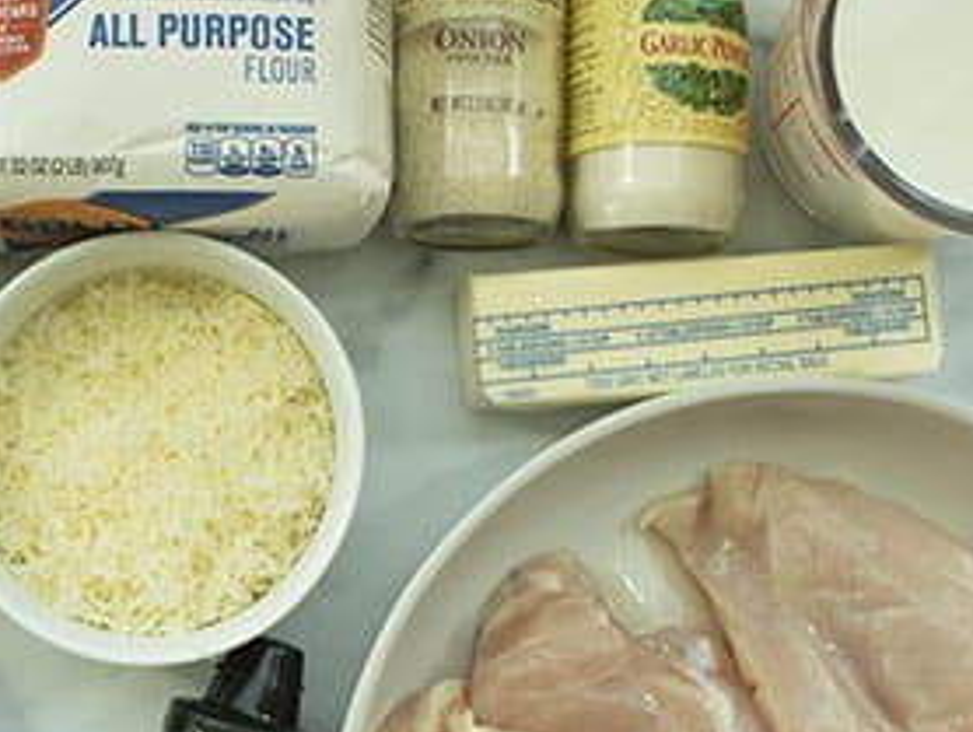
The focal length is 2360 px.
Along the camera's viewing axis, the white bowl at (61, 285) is 58 cm out.
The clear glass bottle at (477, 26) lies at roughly 57 cm from the camera.
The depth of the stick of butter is 59 cm.
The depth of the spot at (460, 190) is 58 cm.
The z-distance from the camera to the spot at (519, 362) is 59 cm.
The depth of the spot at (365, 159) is 55 cm.
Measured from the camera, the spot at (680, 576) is 60 cm away.
